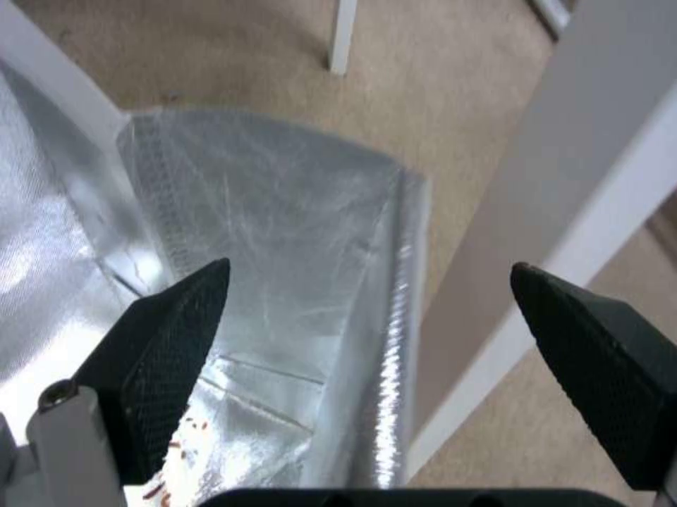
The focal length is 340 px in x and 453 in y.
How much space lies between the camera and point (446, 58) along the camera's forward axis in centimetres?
75.5

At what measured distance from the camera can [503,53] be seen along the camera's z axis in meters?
0.81

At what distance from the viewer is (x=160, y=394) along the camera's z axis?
7.7cm

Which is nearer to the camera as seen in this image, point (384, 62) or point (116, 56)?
point (116, 56)

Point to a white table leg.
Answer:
(564, 232)

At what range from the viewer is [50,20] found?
577mm

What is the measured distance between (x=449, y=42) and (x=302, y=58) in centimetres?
36.5

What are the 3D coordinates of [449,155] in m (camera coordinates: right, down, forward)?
(0.187, -0.130, 0.582)

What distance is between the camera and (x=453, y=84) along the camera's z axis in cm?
70.5

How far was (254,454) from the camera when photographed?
0.33 meters

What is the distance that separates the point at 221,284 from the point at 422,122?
1.884 feet

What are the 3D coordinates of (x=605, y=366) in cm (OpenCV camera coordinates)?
(6.2, 1.9, 7.8)

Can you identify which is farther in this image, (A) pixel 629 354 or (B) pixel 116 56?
(B) pixel 116 56

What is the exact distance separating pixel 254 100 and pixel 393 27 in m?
0.39

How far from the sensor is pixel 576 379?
0.09 m

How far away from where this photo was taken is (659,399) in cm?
6.8

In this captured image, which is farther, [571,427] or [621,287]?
[621,287]

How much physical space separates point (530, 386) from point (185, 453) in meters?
0.37
